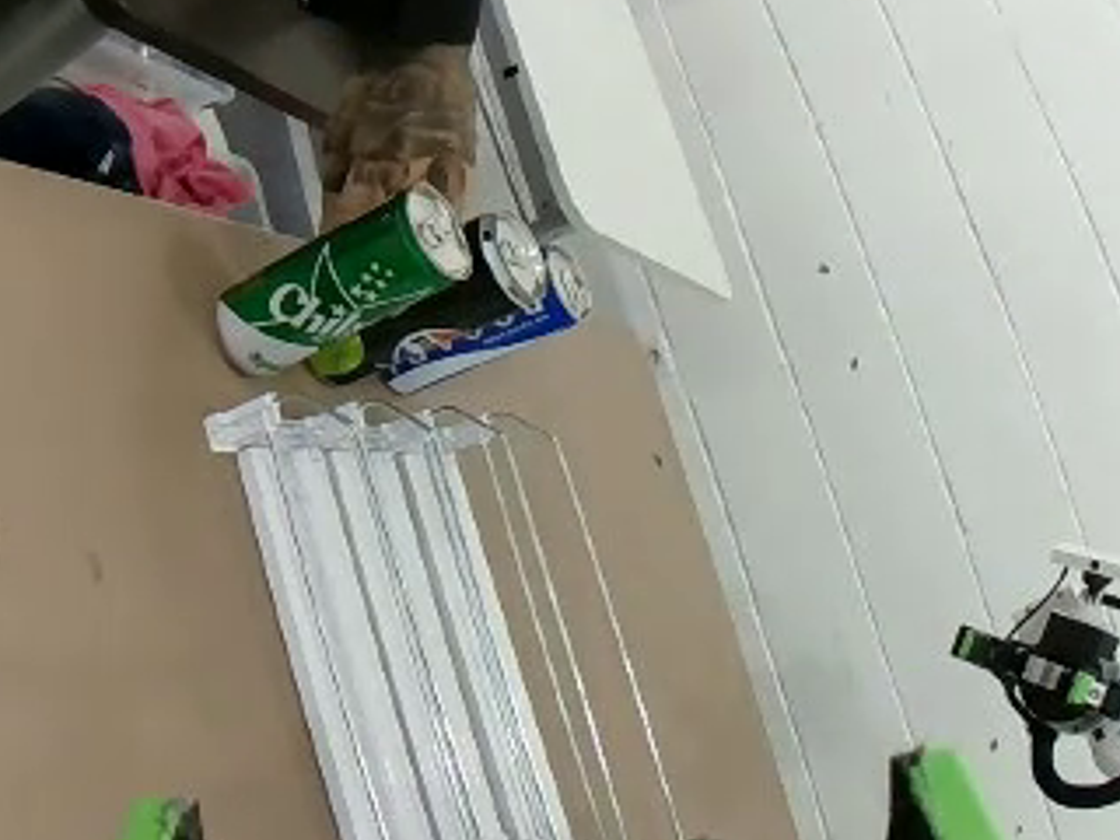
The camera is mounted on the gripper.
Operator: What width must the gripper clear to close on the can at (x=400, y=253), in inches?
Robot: about 2 inches
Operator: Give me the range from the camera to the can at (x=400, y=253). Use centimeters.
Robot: about 58 centimeters
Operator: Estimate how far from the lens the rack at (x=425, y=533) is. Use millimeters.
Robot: about 732 millimeters
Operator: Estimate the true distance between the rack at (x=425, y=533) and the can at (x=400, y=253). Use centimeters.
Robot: about 21 centimeters
